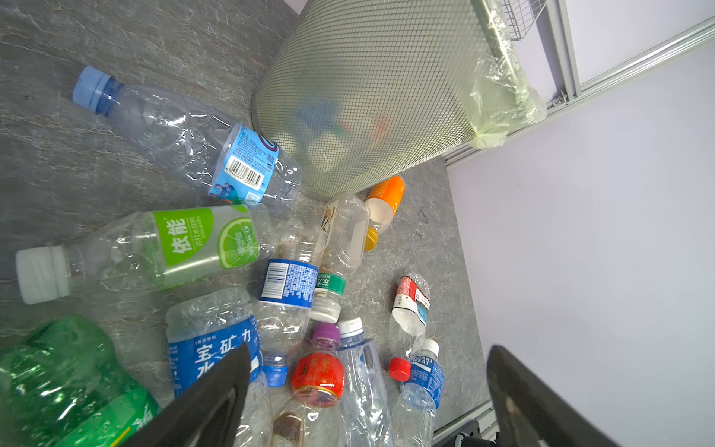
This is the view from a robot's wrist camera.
the green bottle at pixel (73,401) side-to-side offset (cm): left by 15.9
gripper line to the green bottle at pixel (73,401), vertical (wrist cam) (cm): down by 5.9
end effector to the green bottle at pixel (73,401) axial (cm): 2.3
